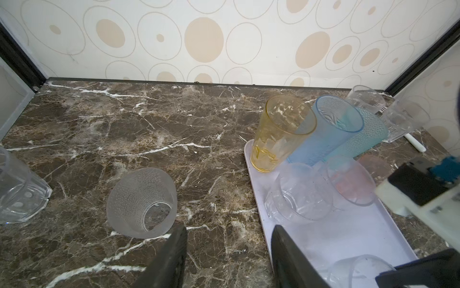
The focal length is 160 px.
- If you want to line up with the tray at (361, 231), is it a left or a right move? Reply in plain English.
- The tray lies to the gripper's right.
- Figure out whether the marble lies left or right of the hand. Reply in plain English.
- Measured against the claw, the marble lies left.
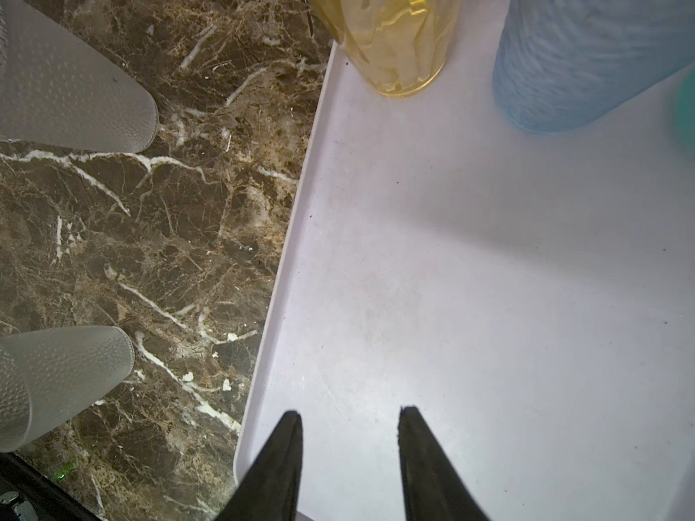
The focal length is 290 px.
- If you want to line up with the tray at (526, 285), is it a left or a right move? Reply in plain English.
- The tray lies to the gripper's right.
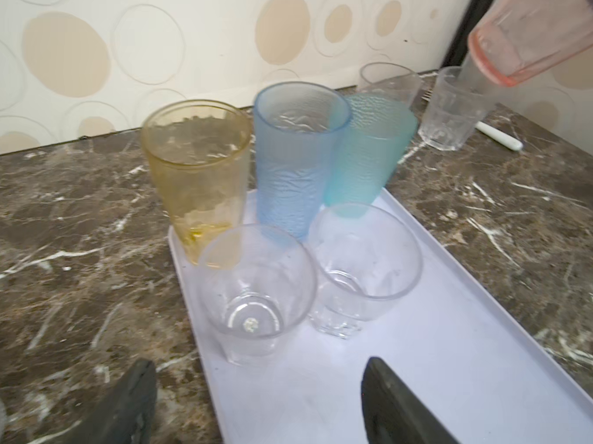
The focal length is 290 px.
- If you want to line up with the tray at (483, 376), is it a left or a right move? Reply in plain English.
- The tray lies to the gripper's right.
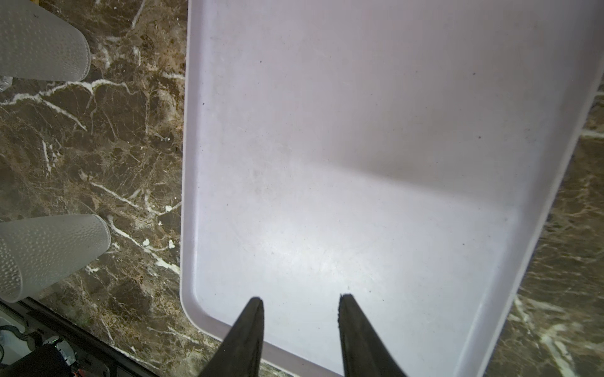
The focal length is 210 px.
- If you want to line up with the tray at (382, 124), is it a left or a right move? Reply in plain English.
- The tray lies to the gripper's right.
